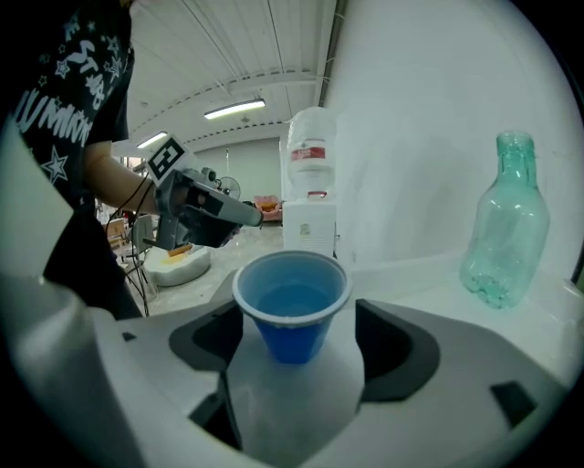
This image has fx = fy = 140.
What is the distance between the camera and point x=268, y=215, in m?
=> 3.536 m
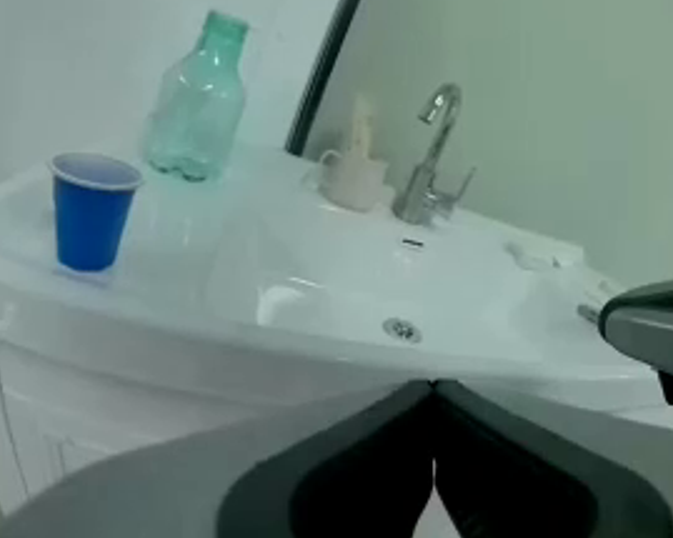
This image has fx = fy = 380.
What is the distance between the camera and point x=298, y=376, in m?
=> 0.267 m
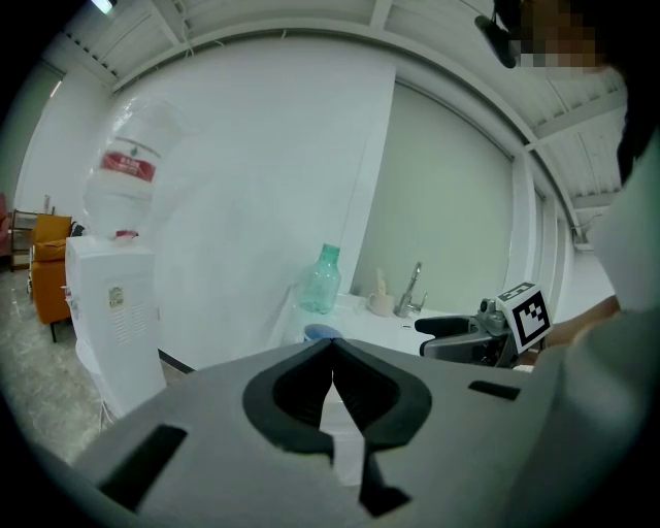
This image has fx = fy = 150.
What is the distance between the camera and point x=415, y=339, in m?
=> 0.503 m
